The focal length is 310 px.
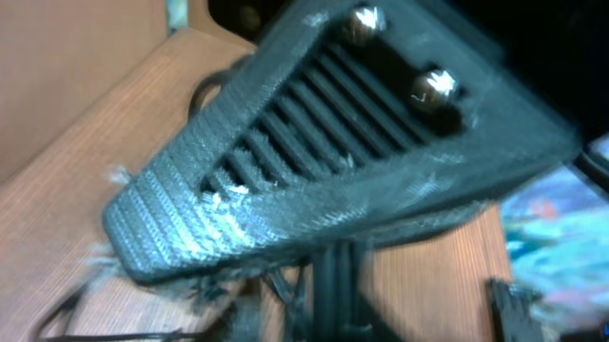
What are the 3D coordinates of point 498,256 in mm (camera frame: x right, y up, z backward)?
(359, -158, -572)

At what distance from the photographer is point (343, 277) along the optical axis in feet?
0.209

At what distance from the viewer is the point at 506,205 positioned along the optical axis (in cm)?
101.4

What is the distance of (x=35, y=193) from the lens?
0.427 m

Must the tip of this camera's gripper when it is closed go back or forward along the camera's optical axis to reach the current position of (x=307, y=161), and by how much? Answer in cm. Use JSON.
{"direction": "back", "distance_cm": 3.8}

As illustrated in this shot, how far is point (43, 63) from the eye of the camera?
42.1 centimetres

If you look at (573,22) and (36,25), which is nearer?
(573,22)

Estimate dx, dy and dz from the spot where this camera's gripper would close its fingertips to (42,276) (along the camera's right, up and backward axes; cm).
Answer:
(-31.8, -9.4, -27.5)

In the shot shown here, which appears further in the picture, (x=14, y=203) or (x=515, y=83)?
(x=14, y=203)

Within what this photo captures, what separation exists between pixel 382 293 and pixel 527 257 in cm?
106.3

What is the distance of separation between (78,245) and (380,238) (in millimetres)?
467

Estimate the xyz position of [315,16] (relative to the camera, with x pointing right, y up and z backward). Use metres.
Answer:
(0.002, 0.033, -0.065)

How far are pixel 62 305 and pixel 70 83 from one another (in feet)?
1.083

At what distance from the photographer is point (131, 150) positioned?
0.506 m

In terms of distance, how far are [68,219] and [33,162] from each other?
11.7 centimetres

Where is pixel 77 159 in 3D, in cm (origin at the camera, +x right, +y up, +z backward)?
(-35.2, 1.9, -47.2)

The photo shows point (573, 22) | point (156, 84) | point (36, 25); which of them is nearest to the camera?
point (573, 22)

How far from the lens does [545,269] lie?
1.224 meters

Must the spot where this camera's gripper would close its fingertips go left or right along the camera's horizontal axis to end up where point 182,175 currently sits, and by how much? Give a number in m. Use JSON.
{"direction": "left", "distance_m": 0.020}

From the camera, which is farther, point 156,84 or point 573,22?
point 156,84

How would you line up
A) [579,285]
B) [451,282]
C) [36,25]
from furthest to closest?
[579,285]
[451,282]
[36,25]

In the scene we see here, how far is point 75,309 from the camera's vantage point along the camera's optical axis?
14.16 inches

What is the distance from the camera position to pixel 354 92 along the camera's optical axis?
66 mm

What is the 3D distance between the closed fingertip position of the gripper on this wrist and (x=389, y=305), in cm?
42.2

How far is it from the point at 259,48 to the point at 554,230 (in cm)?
132.1

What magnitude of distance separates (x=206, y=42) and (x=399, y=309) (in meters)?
0.692

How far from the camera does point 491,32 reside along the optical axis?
64 mm
